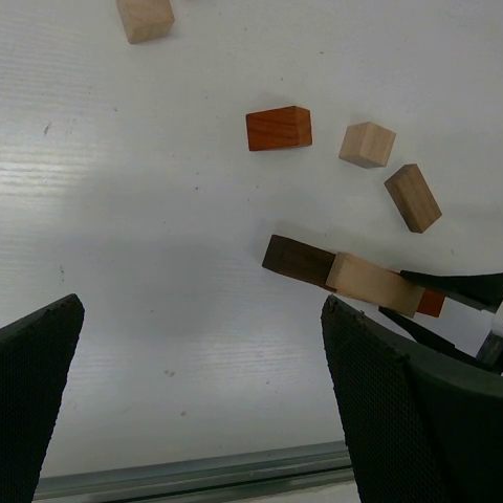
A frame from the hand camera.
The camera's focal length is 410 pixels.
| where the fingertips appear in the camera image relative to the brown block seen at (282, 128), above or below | below |
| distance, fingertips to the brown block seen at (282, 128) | 21 cm |
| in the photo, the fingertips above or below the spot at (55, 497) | above |
